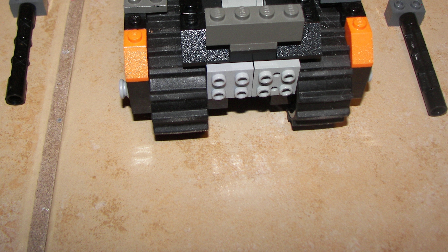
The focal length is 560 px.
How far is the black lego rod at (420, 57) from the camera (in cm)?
25.1
